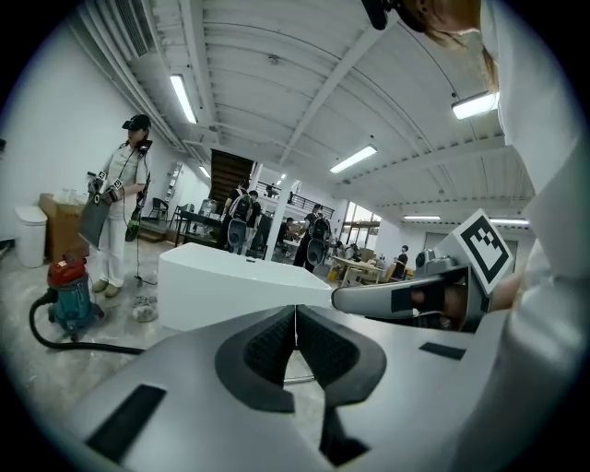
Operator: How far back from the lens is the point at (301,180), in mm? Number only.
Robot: 3624
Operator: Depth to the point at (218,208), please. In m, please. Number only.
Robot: 3.966
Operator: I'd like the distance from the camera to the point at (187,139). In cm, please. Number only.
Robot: 270.0
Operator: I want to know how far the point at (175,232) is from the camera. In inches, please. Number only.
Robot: 105.1
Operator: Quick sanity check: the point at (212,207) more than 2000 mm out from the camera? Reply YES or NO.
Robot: YES
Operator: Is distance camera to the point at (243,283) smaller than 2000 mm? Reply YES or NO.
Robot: YES
